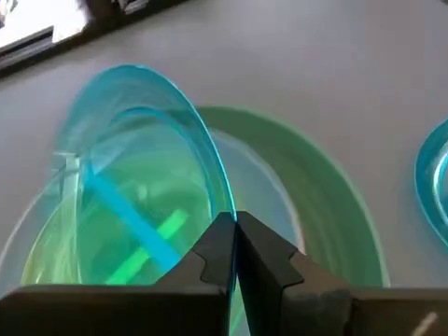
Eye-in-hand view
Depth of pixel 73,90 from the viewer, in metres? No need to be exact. roughly 0.38 m
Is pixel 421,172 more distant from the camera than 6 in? yes
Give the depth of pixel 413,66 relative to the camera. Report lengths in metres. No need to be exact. roughly 0.29 m
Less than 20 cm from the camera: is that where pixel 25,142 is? no
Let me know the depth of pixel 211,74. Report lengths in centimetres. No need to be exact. roughly 34 cm
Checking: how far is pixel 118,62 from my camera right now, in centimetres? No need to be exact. roughly 39 cm
